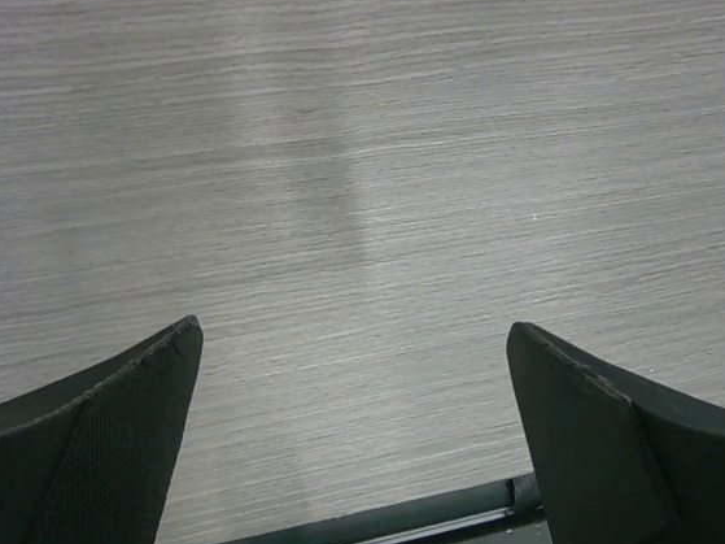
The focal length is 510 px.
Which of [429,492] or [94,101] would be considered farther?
[429,492]

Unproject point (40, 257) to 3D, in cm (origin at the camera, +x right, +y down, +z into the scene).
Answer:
(-16.4, -0.7, 26.0)

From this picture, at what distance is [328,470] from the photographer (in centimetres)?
31.5

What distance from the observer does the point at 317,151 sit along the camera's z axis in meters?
0.275

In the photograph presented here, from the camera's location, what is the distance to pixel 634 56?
0.296 metres

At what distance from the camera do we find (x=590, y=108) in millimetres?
298

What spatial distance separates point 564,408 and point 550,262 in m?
0.221

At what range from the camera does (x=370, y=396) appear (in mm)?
310

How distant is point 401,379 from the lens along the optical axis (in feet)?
1.022

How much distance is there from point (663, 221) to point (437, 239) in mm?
153

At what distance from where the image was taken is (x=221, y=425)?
29.6cm

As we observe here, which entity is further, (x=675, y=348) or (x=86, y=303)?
(x=675, y=348)

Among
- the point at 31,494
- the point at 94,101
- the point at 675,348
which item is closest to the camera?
the point at 31,494

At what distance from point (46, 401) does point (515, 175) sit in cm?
26.7

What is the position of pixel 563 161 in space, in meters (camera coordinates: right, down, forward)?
(0.121, -0.066, 0.302)

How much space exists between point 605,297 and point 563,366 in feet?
0.805

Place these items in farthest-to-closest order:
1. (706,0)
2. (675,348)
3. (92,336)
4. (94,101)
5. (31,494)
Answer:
(675,348) > (706,0) > (92,336) > (94,101) > (31,494)

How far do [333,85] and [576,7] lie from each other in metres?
0.147

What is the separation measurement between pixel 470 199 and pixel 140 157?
18.0 cm

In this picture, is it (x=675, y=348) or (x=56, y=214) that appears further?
(x=675, y=348)

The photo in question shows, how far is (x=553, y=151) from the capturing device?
0.299 metres

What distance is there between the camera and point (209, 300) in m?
0.281

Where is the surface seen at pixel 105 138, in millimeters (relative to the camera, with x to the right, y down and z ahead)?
(-129, -67, 255)
